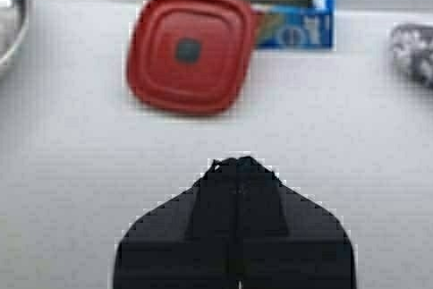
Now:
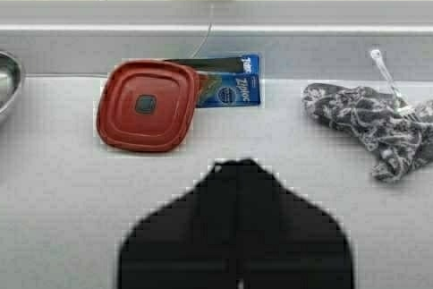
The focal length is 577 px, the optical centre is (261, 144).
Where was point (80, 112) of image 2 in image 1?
[104, 52]
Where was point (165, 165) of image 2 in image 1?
[214, 135]
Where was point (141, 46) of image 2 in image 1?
out of view
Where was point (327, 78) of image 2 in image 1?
[420, 11]
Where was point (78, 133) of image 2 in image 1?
[103, 84]
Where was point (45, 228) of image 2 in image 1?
[68, 224]
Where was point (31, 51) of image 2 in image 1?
out of view
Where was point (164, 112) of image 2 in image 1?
[211, 62]
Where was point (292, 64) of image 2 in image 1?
out of view
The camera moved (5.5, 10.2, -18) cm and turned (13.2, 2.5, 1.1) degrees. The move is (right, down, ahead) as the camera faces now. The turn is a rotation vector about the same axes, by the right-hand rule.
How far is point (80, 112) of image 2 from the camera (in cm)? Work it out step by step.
In image 1: (104, 52)
Lens distortion: small
Without the rotation = (104, 52) rotated by (-13.2, -2.5, -1.1) degrees = (78, 189)
Parallax in y = 189 − 112 = 77 px
Pixels from centre = 189 − 144 = 45 px
Depth = (focal length × move down − pixels from centre × move ahead) ÷ parallax = (577 × 10.2 − 45 × (-18)) ÷ 77 = (5885.4 − (-810)) ÷ 77 = 6695.4 ÷ 77 = 87.0 cm
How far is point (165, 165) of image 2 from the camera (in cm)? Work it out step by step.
In image 1: (214, 135)
Lens distortion: small
Without the rotation = (214, 135) rotated by (-13.2, -2.5, -1.1) degrees = (188, 271)
Parallax in y = 271 − 165 = 106 px
Pixels from centre = 271 − 144 = 127 px
Depth = (focal length × move down − pixels from centre × move ahead) ÷ parallax = (577 × 10.2 − 127 × (-18)) ÷ 106 = (5885.4 − (-2286)) ÷ 106 = 8171.4 ÷ 106 = 77.1 cm
